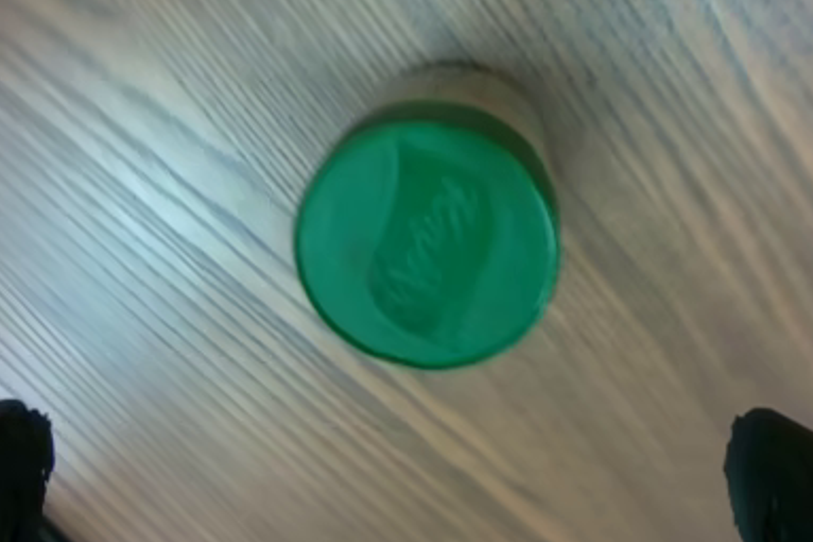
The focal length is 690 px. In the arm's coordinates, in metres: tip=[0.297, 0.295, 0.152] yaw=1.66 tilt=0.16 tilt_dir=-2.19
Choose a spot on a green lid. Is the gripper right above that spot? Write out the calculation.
Green lid: pixel (429, 213)
Where the gripper would land: (439, 238)
Error right in the image ≈ -0.002 m
Error up in the image ≈ 0.006 m
Image right, in the arm's axes = (cos(yaw), sin(yaw)) = (cos(1.66), sin(1.66)) = (-0.089, 0.996)
Image up, in the arm's axes = (-sin(yaw), cos(yaw)) = (-0.996, -0.089)
Move = error right × image right + error up × image up = -0.002 × (-0.089, 0.996) + 0.006 × (-0.996, -0.089) = (-0.006, -0.003) m
Target = tip + move = (0.297, 0.295) + (-0.006, -0.003) = (0.291, 0.292) m
Distance to move = √((-0.006)² + (-0.003)²) = 0.007 m
Lined up (within 0.02 m)? 0.007 < 0.02, so yes
